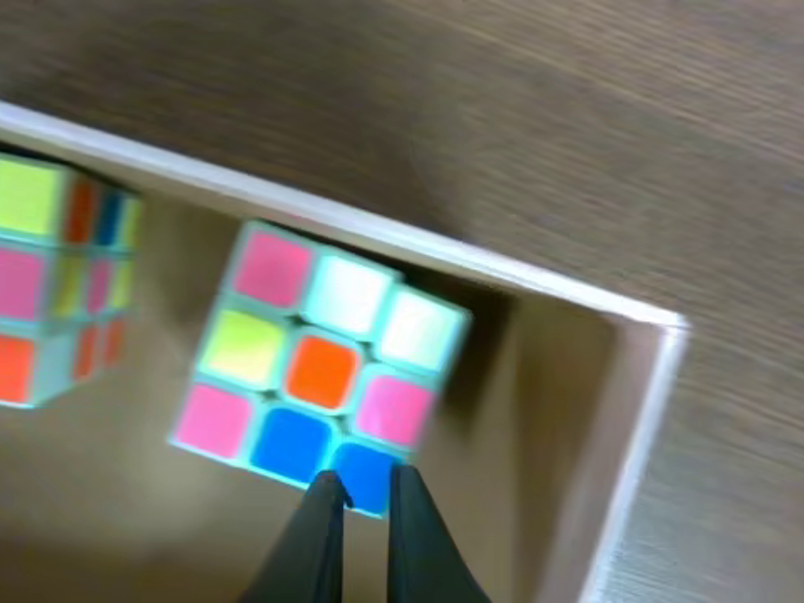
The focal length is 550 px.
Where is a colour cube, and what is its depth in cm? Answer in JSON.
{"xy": [330, 344], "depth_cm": 12.9}
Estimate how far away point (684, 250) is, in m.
0.195
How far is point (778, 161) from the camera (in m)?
0.195
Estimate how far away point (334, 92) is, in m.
0.181
